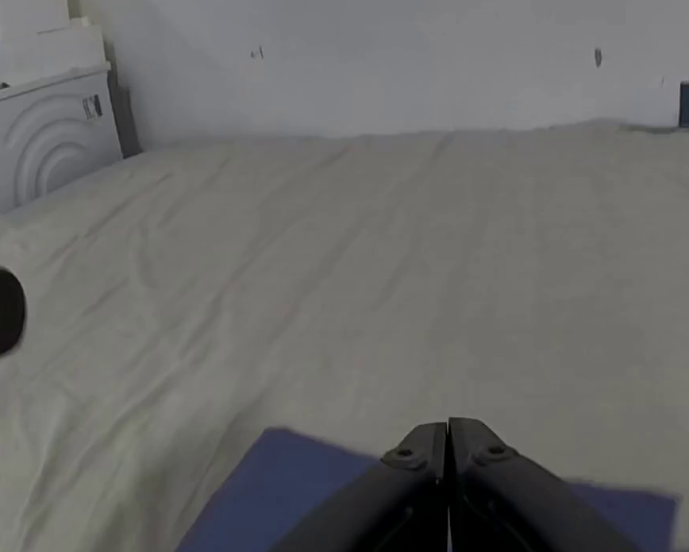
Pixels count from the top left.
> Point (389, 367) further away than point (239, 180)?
No
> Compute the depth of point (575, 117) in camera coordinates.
About 39.1 inches
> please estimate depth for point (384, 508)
About 2.9 inches
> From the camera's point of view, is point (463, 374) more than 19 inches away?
No
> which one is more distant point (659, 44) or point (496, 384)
Point (659, 44)
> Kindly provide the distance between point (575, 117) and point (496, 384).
About 38.3 inches
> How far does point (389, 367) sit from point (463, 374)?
About 2.2 inches
